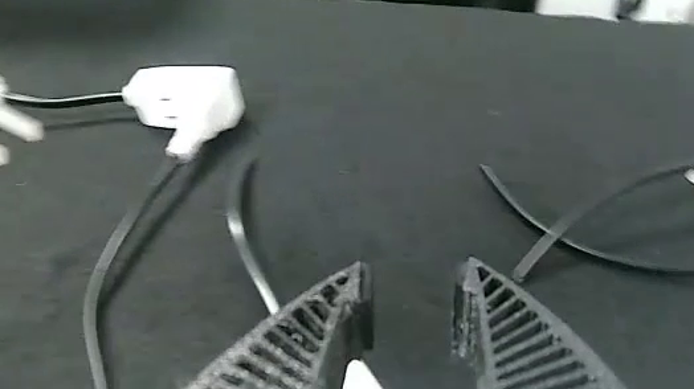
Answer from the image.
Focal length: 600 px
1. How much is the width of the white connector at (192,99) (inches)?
~1.8 inches
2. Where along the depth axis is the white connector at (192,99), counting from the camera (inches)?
~11.7 inches
